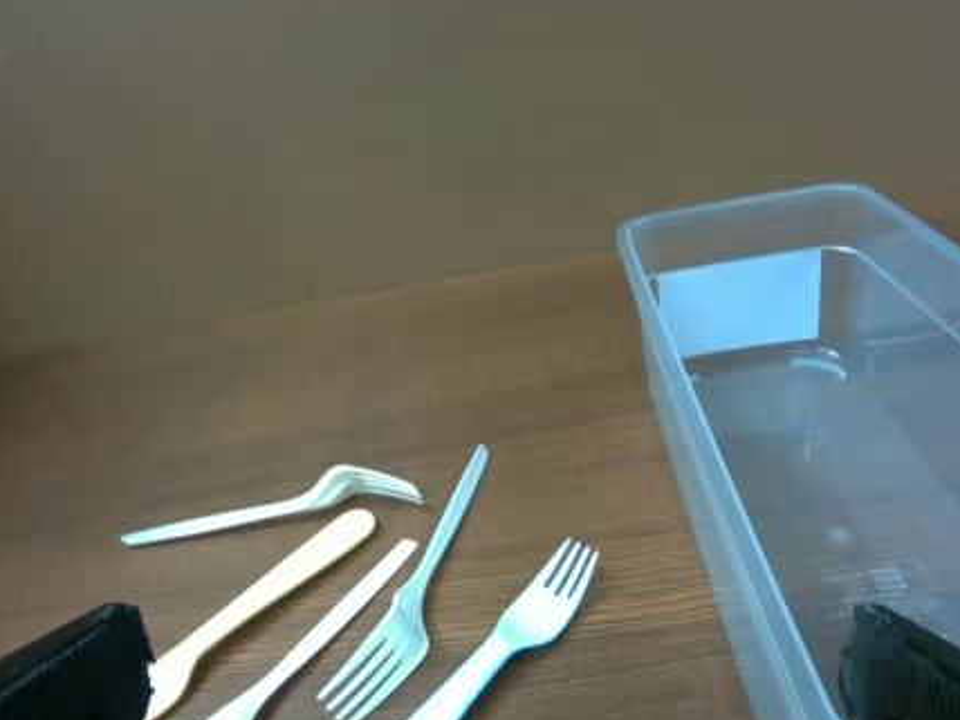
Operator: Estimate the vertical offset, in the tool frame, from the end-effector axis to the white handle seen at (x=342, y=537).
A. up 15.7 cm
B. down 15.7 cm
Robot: B
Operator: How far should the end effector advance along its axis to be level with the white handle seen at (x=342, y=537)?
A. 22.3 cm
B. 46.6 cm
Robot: A
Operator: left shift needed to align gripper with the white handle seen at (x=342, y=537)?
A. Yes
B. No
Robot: A
